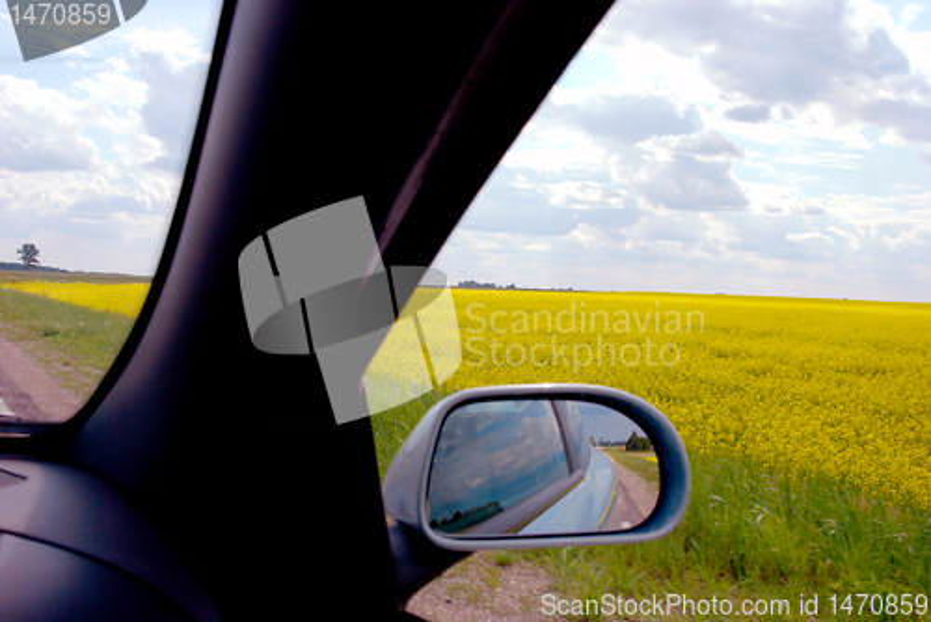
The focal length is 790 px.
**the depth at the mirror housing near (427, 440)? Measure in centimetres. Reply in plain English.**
From the lens, the mirror housing near (427, 440) is about 54.9 centimetres away.

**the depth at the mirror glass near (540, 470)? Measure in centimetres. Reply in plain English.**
From the lens, the mirror glass near (540, 470) is about 63.4 centimetres away.

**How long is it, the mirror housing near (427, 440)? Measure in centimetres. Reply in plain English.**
The longest measurement of the mirror housing near (427, 440) is around 21.3 centimetres.

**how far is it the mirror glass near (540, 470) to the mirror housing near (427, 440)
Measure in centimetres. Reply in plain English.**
In the real scene, the mirror glass near (540, 470) and the mirror housing near (427, 440) are separated by 12.7 centimetres, point to point.

